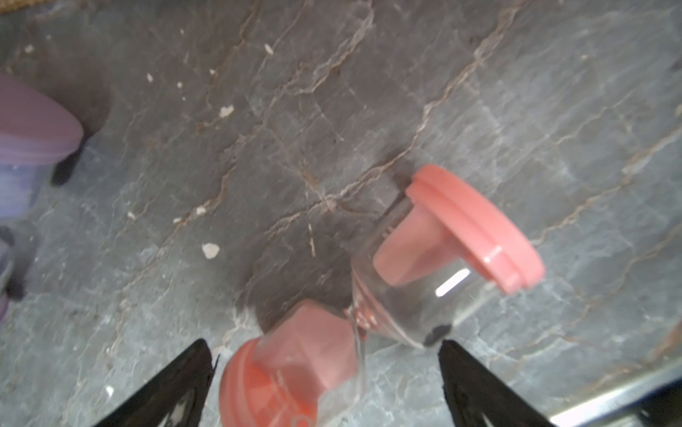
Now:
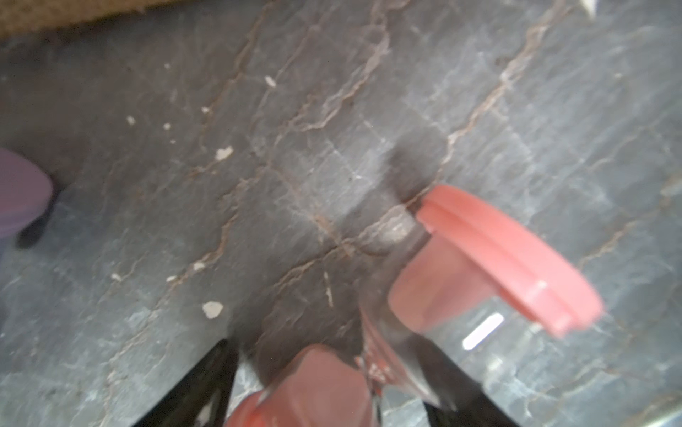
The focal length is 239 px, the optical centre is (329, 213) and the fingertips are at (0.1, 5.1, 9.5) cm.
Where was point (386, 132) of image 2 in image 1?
[368, 100]
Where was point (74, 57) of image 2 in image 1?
[105, 21]
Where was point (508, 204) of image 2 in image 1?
[477, 172]
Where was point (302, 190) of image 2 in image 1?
[292, 148]
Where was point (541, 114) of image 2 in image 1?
[510, 89]
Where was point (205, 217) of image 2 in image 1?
[208, 167]
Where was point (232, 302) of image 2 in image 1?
[228, 245]
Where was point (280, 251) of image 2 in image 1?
[270, 202]
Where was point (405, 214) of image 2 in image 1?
[383, 176]
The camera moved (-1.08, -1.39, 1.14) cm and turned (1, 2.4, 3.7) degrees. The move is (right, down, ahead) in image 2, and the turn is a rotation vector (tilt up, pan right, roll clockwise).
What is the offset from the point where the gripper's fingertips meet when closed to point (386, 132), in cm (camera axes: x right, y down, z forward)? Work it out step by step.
In image 1: (368, 100)
Lens distortion: small
With the camera's turn undone = (368, 100) rotated by (-1, -2.4, -3.7) degrees = (350, 104)
Disparity in x = 350 - 386 = -36 px
Pixels from centre = 350 - 329 = 21 px
Depth = (focal length · move right - pixels from centre · move ahead) / disparity = (239 · (-1.08) - 21 · 1.14) / (-36) = (-258.12 - 23.94) / (-36) = -282.06 / (-36) = 7.8 cm
Right of the camera ≈ 1.9 cm
Down from the camera ≈ -2.5 cm
Offset = (right, down, depth) - fingertips = (1.9, -2.5, 7.8) - (0.1, 5.1, 9.5) = (1.8, -7.6, -1.7) cm
Is that point where the fingertips would close? no
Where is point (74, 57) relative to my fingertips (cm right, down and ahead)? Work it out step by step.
In image 1: (105, 21)
Lens distortion: small, but non-square pixels can throw off triangulation
Estimated depth ≈ 7.5 cm
Right of the camera ≈ -8.1 cm
Down from the camera ≈ -4.6 cm
Offset = (right, down, depth) - fingertips = (-8.1, -4.6, 7.5) - (0.1, 5.1, 9.5) = (-8.2, -9.7, -2.0) cm
Is that point where the fingertips would close? no
